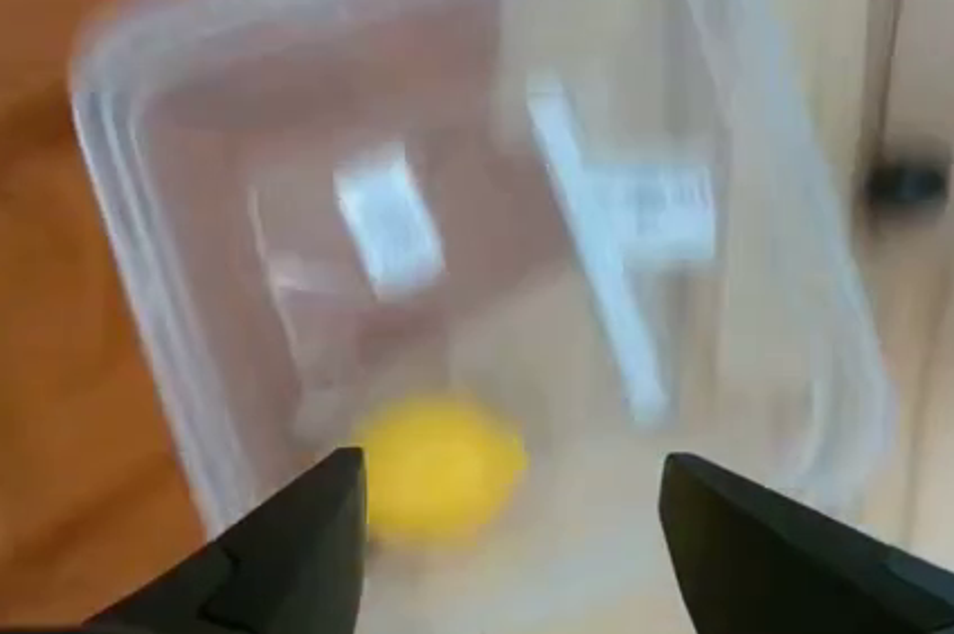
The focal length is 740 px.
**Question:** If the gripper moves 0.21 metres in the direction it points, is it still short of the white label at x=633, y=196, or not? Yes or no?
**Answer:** No

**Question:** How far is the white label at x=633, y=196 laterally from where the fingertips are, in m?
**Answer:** Should be 0.057 metres to the right.

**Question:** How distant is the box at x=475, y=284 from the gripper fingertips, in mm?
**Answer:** Close to 144 millimetres.

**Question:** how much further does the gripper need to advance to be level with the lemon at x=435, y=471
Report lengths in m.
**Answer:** Close to 0.082 metres.

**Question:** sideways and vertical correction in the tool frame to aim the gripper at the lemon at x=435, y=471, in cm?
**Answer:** The gripper should go 1.0 centimetres to the left and 4.4 centimetres down.

